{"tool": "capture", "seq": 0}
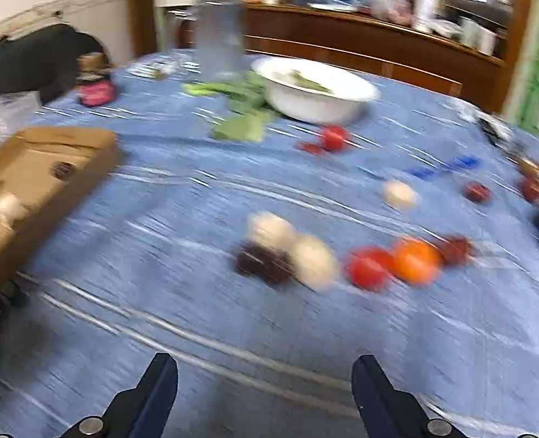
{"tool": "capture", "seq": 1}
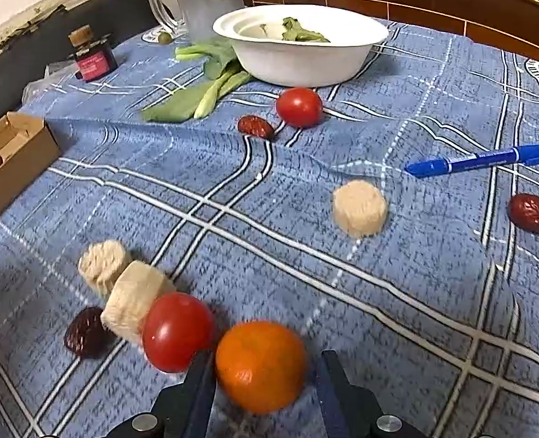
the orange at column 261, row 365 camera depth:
99 mm
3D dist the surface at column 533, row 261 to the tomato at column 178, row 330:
173 mm
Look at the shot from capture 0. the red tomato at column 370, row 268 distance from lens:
211 mm
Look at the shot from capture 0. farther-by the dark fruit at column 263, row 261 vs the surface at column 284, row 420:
65 mm
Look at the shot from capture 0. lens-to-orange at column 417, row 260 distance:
217 mm
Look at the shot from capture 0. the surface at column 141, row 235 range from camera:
255 mm
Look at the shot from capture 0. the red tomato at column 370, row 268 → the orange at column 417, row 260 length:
39 mm
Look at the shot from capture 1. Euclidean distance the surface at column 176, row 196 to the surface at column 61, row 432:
148 mm
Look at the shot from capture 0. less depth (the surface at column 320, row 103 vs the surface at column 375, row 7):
the surface at column 320, row 103
